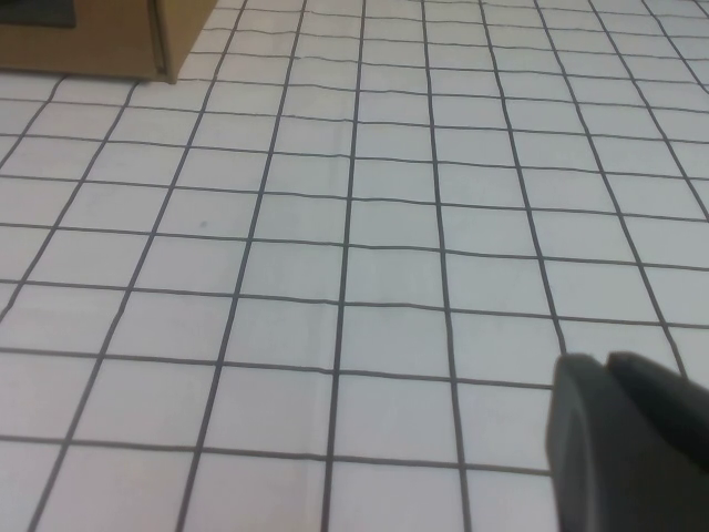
**In three-dimensional space, how far apart are the surface at (660, 278) and the surface at (349, 339)?
(A) 9 cm
(B) 27 cm
(C) 16 cm**
C

**Taking depth into account, what's the distance between the surface at (152, 270) and the surface at (276, 402)?
(A) 5 cm
(B) 10 cm
(C) 3 cm
(D) 7 cm**
B

**Tell which is farther away: the surface at (276, 402) or the surface at (651, 420).
(A) the surface at (276, 402)
(B) the surface at (651, 420)**
A

**what is distance between the surface at (459, 401) and the surface at (651, 420)
(A) 13 cm
(B) 18 cm**
B

**Compare the depth of the surface at (459, 401) and the surface at (430, 144). Which is farther?
(A) the surface at (459, 401)
(B) the surface at (430, 144)**
B

